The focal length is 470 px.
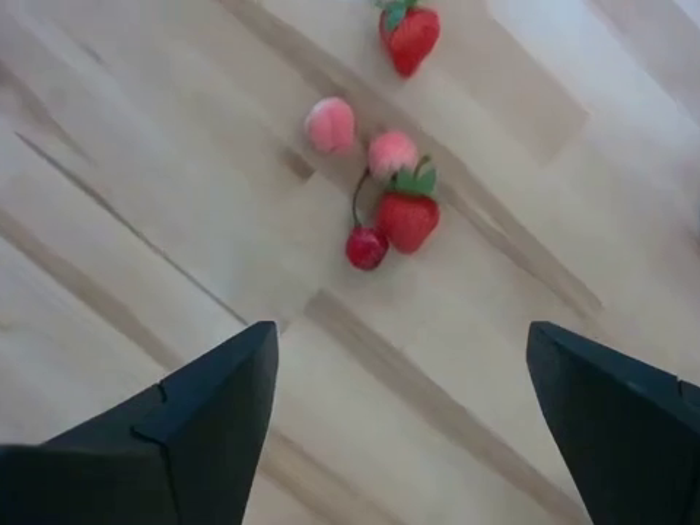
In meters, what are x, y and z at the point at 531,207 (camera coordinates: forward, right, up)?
(0.267, 0.104, 0.031)

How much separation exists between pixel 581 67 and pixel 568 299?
0.13 m

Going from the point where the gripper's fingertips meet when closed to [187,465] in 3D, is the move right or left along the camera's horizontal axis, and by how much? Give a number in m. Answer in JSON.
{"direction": "left", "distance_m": 0.037}

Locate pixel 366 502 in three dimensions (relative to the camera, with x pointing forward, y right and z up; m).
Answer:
(0.264, 0.010, -0.134)

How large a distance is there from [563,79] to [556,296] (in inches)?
4.93

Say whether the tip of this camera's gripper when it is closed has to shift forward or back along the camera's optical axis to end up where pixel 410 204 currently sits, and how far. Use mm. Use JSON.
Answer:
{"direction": "forward", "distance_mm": 127}

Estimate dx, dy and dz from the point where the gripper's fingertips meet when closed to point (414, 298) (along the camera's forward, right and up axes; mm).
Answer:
(155, 20, -1)

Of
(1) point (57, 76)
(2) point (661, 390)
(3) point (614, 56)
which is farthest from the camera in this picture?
(3) point (614, 56)

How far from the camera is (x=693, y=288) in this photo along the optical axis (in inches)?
10.86

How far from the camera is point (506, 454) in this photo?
0.885ft

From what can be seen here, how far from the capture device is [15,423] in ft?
0.82

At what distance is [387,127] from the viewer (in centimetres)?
25.9

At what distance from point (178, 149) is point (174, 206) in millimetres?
30

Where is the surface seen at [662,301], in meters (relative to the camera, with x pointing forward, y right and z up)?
(0.275, 0.188, -0.023)

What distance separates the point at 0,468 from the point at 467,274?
0.812ft

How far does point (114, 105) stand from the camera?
0.814ft

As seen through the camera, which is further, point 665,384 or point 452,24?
point 452,24

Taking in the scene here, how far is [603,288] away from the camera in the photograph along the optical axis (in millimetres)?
271

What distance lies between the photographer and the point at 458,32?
26.0 cm

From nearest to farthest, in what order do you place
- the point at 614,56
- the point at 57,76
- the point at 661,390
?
the point at 661,390 → the point at 57,76 → the point at 614,56

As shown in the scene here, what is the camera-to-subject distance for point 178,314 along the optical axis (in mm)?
254

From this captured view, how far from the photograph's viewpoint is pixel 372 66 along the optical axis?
0.26 meters

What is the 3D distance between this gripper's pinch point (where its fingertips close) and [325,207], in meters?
0.16

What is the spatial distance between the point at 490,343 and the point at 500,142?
11.4 cm

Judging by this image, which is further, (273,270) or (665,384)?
(273,270)

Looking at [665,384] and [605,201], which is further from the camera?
[605,201]

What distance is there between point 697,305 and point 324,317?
0.23 meters
